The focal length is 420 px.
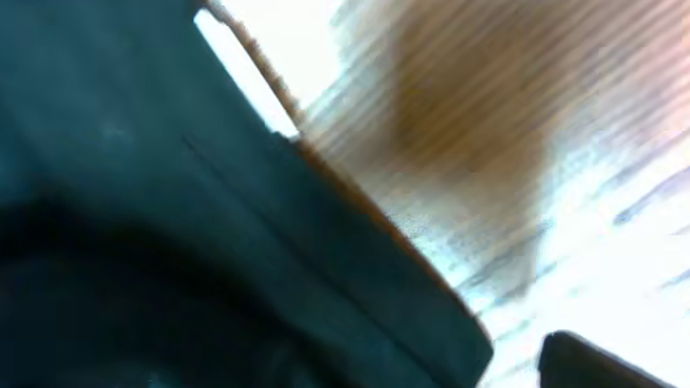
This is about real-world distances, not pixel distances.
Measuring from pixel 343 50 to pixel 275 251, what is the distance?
50 millimetres

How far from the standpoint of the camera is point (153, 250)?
0.107 meters

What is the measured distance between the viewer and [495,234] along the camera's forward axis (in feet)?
0.315

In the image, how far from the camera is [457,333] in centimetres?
10.9

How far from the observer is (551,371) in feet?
0.295

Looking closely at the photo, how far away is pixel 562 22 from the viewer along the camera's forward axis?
77 mm

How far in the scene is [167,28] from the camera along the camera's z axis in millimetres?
84

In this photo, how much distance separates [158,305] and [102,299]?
1.4 centimetres

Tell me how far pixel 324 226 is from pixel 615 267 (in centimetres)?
6.7

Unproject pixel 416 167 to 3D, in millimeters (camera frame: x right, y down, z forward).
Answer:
(15, -6, 91)

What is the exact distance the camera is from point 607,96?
0.266ft

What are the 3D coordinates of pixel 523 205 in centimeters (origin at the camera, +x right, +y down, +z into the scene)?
(3.9, 0.3, 9.2)

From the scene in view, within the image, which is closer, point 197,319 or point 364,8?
point 364,8

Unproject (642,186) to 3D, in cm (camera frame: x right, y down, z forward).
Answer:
(6.2, -0.2, 8.8)

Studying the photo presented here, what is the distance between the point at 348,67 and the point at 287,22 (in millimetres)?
14

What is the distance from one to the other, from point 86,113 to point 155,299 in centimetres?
4.9

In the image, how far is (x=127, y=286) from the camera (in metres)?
0.109

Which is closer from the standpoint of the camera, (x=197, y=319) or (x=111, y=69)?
(x=111, y=69)

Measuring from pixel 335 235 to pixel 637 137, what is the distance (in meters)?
0.066

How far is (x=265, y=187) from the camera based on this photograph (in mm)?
97
